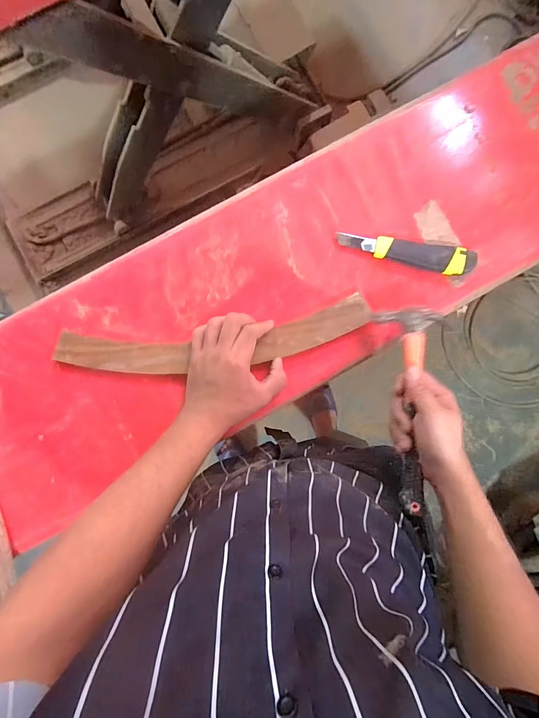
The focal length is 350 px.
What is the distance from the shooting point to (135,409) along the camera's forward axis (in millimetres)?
496

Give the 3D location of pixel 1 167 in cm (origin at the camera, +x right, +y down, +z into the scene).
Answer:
(-113.9, -81.6, 148.8)

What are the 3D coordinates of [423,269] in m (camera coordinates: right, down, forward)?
(0.217, -0.127, 0.492)

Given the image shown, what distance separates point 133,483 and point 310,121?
4.759 feet

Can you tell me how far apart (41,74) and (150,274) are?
1.51 m

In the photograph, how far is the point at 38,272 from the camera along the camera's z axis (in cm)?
145.1

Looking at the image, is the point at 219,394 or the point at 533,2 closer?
the point at 219,394

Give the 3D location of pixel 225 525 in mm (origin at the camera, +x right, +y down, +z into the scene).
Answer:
(-41, 156, 327)

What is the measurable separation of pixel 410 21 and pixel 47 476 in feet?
7.28

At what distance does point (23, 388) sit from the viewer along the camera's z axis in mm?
501

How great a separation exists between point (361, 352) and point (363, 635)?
0.33 metres

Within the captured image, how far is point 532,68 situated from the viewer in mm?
523

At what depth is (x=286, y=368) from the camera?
19.15 inches

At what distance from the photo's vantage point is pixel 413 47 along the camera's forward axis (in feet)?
5.37

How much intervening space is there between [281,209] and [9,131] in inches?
63.63

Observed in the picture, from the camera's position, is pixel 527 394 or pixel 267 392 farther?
pixel 527 394

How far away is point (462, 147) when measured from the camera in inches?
20.73

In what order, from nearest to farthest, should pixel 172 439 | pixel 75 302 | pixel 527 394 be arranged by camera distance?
pixel 172 439 < pixel 75 302 < pixel 527 394

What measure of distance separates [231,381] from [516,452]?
148.4 centimetres

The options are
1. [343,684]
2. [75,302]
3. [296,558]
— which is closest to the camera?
[343,684]

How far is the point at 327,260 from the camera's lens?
0.51 meters

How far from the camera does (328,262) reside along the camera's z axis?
509 mm

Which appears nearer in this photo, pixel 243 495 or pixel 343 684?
pixel 343 684
